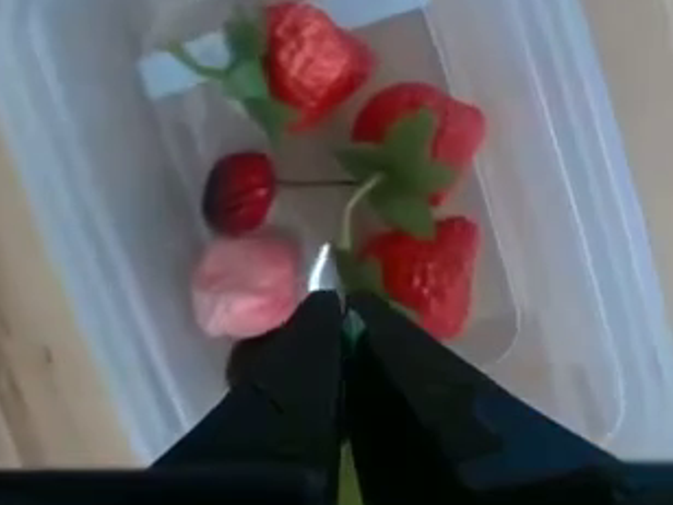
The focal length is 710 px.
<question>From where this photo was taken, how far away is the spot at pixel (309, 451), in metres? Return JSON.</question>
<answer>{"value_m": 0.061}</answer>
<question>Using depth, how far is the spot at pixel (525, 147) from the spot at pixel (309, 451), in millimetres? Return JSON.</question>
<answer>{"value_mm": 162}</answer>
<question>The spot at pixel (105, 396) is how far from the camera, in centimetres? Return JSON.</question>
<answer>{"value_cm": 22.3}</answer>
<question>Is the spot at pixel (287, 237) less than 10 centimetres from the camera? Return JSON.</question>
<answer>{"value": false}</answer>
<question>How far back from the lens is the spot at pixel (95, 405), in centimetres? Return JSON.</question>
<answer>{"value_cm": 22.4}</answer>
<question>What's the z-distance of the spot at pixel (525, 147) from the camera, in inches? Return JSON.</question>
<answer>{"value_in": 8.1}</answer>
